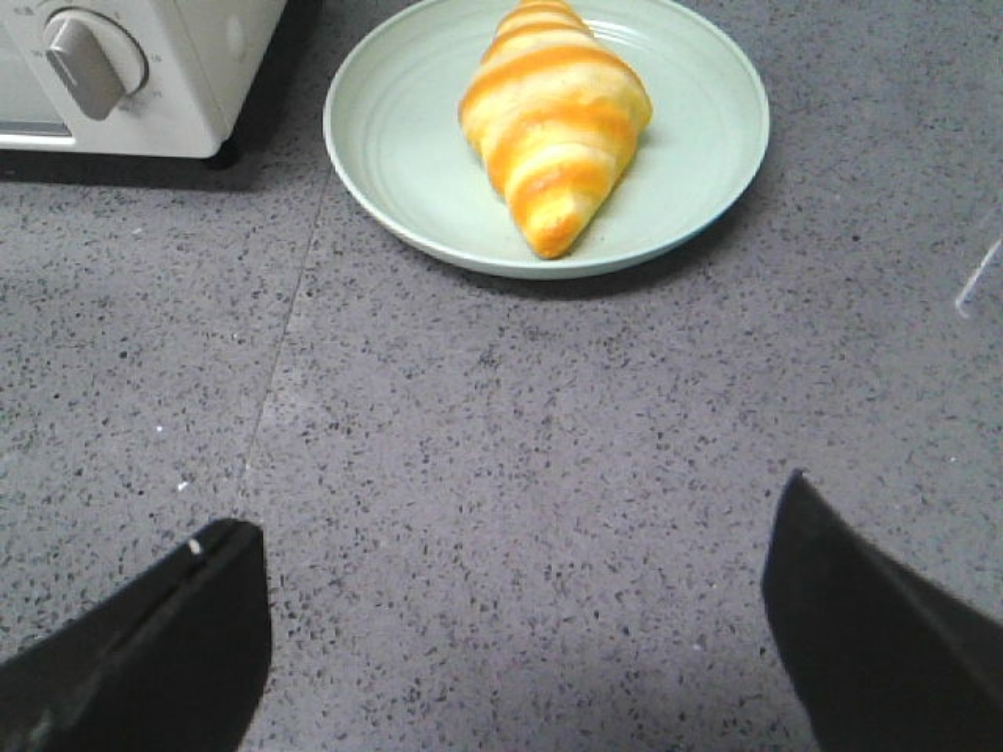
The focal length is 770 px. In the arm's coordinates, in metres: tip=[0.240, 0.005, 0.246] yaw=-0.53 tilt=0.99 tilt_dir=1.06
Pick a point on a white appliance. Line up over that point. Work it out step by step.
White appliance: pixel (105, 77)
Where the gripper would land: (537, 742)
Error right in the picture ≈ -0.151 m
Error up in the picture ≈ 0.216 m
Picture right, in the arm's axes = (cos(yaw), sin(yaw)) = (cos(-0.53), sin(-0.53)) = (0.863, -0.506)
Picture up, in the arm's axes = (-sin(yaw), cos(yaw)) = (0.506, 0.863)
Move = error right × picture right + error up × picture up = -0.151 × (0.863, -0.506) + 0.216 × (0.506, 0.863) = (-0.021, 0.263) m
Target = tip + move = (0.240, 0.005) + (-0.021, 0.263) = (0.219, 0.268) m
Length of the move = √((-0.021)² + 0.263²) = 0.264 m
Lined up before moving (within 0.02 m)? 0.264 ≥ 0.02, so no
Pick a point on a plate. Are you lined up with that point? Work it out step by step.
Plate: pixel (398, 149)
Where the gripper would land: (537, 742)
Error right in the picture ≈ -0.054 m
Error up in the picture ≈ 0.255 m
Picture right, in the arm's axes = (cos(yaw), sin(yaw)) = (cos(-0.53), sin(-0.53)) = (0.863, -0.506)
Picture up, in the arm's axes = (-sin(yaw), cos(yaw)) = (0.506, 0.863)
Move = error right × picture right + error up × picture up = -0.054 × (0.863, -0.506) + 0.255 × (0.506, 0.863) = (0.082, 0.247) m
Target = tip + move = (0.240, 0.005) + (0.082, 0.247) = (0.322, 0.252) m
Length of the move = √(0.082² + 0.247²) = 0.260 m
Lined up (within 0.02 m)? 0.260 ≥ 0.02, so no
